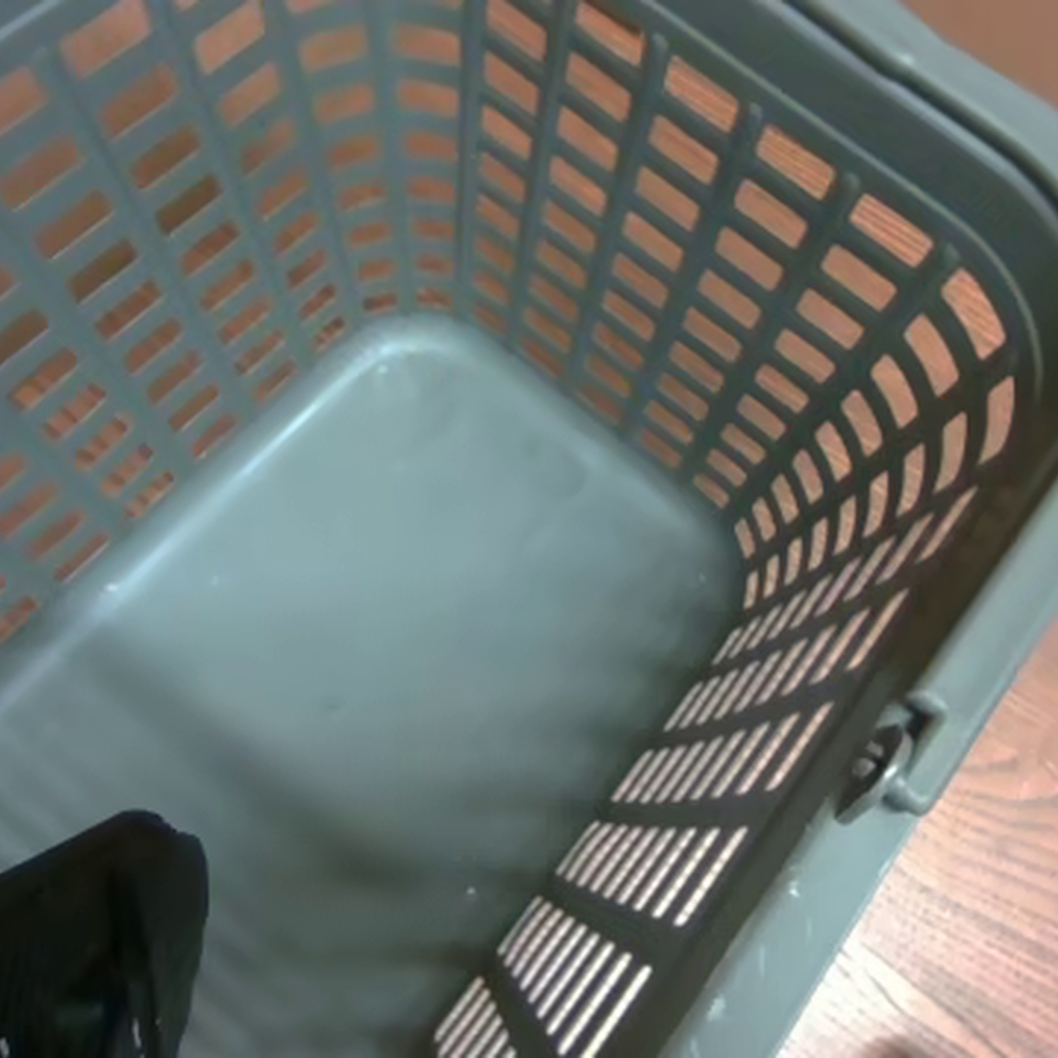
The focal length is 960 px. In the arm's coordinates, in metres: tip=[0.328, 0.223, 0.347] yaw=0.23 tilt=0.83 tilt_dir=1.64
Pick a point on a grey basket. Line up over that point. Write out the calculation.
Grey basket: pixel (436, 415)
Spot straight below the gripper: (501, 886)
Gap right in the picture: about -0.043 m
Gap up in the picture: about 0.215 m
Picture right, in the arm's axes = (cos(yaw), sin(yaw)) = (cos(0.23), sin(0.23)) = (0.974, 0.228)
Picture up, in the arm's axes = (-sin(yaw), cos(yaw)) = (-0.228, 0.974)
Move = gap right * picture right + gap up * picture up = -0.043 * (0.974, 0.228) + 0.215 * (-0.228, 0.974) = (-0.091, 0.200) m
New position = tip + move = (0.328, 0.223) + (-0.091, 0.200) = (0.237, 0.423) m
Distance to move = sqrt((-0.091)^2 + 0.200^2) = 0.220 m
Lined up before the move (within 0.02 m)? 0.220 >= 0.02, so no
